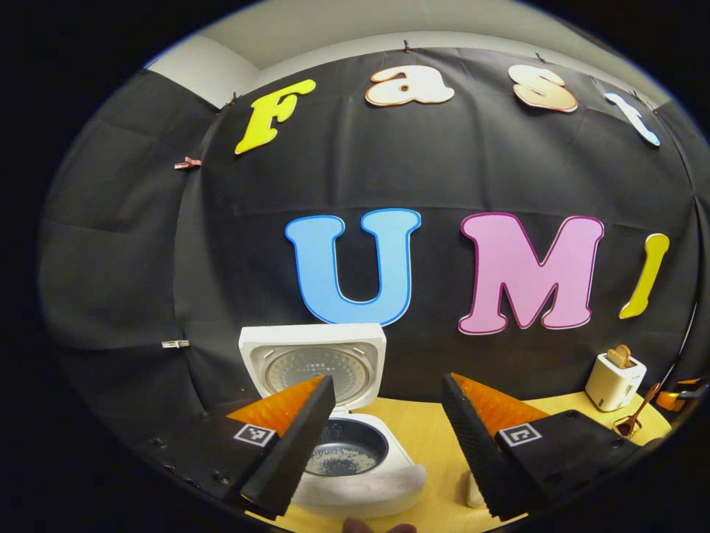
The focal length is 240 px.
[request] I need to know which of the spot at pixel column 287, row 375 and the spot at pixel column 334, row 182 is farther from the camera.
A. the spot at pixel column 287, row 375
B. the spot at pixel column 334, row 182
[reply] B.
[request] the spot at pixel column 427, row 326 further than 96 cm from cam
A. No
B. Yes
[reply] A.
[request] Work out how far the spot at pixel column 444, row 298 is from the camera's viewpoint.
A. 24.9 cm
B. 96.0 cm
C. 12.7 cm
D. 48.9 cm
[reply] D.
[request] In this picture, how far from the camera is the spot at pixel column 447, row 240?
A. 46.2 cm
B. 26.1 cm
C. 81.7 cm
[reply] A.
[request] Could you estimate how far the spot at pixel column 399, row 269 is from the camera?
A. 251.3 cm
B. 86.5 cm
C. 50.8 cm
D. 147.5 cm
[reply] C.
